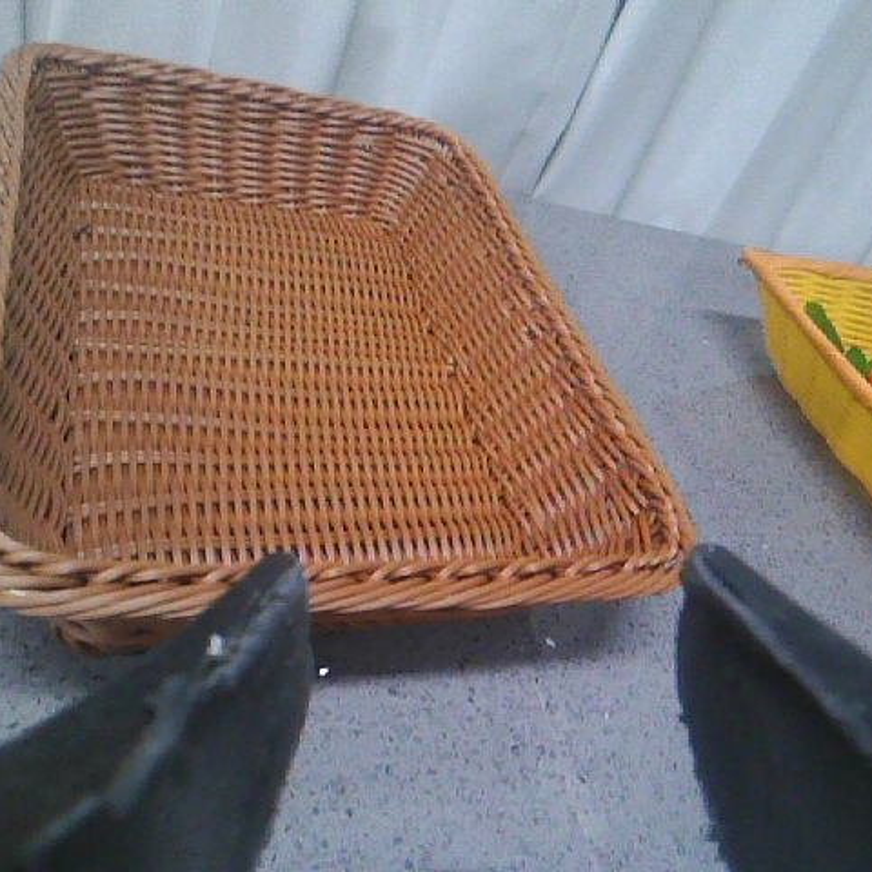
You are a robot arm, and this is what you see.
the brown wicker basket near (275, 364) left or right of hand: left
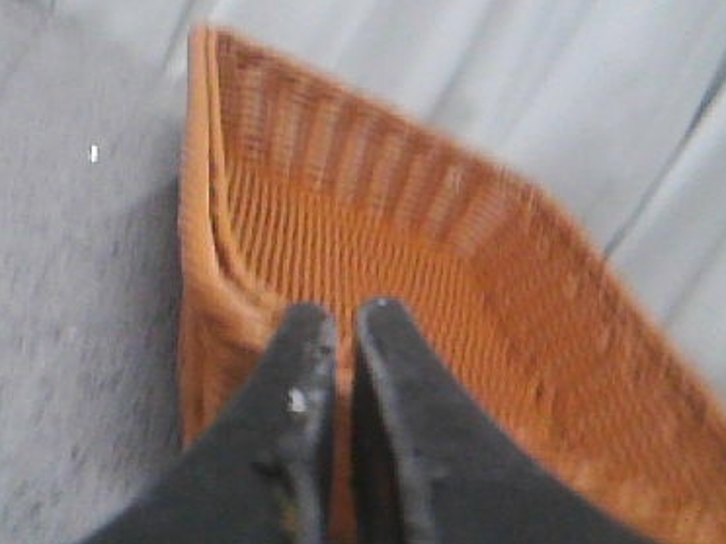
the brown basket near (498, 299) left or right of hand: right
